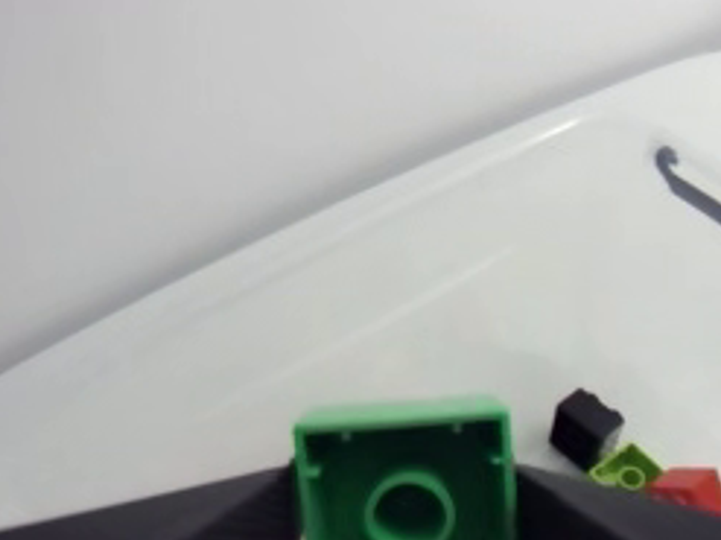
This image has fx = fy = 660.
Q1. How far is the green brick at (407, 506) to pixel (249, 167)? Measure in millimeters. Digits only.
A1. 422

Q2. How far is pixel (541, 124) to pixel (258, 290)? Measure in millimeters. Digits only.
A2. 428

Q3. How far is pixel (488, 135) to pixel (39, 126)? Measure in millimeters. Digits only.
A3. 385

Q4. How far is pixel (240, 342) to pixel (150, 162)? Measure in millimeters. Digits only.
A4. 280

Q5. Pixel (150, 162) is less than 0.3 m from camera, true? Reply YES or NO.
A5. NO

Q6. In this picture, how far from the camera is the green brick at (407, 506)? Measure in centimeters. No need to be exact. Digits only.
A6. 10

